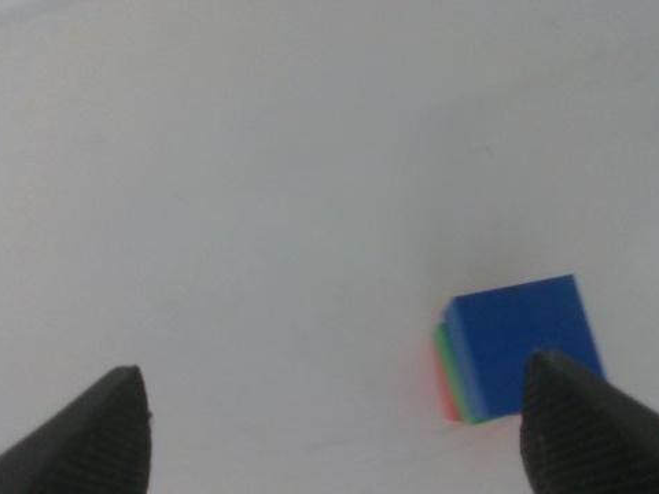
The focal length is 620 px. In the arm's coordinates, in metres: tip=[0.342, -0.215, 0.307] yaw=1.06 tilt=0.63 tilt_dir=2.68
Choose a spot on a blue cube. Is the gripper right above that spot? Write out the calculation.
Blue cube: at (525, 334)
Going straight down, the gripper lands at: (350, 412)
Gap right in the picture ≈ 0.073 m
Gap up in the picture ≈ 0.028 m
Picture right, in the arm's axes = (cos(yaw), sin(yaw)) = (cos(1.06), sin(1.06)) = (0.489, 0.872)
Picture up, in the arm's axes = (-sin(yaw), cos(yaw)) = (-0.872, 0.489)
Move = gap right · picture right + gap up · picture up = 0.073 · (0.489, 0.872) + 0.028 · (-0.872, 0.489) = (0.011, 0.077) m
Target = tip + move = (0.342, -0.215) + (0.011, 0.077) = (0.353, -0.138) m
Distance to move = √(0.011² + 0.077²) = 0.078 m
Lined up (within 0.02 m)? 0.078 ≥ 0.02, so no
